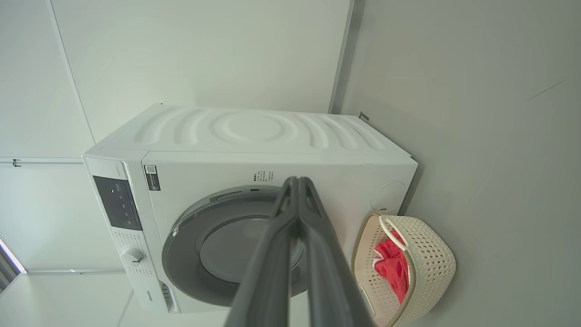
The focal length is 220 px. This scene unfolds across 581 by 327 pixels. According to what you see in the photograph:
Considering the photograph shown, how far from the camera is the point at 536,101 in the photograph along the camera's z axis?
301mm
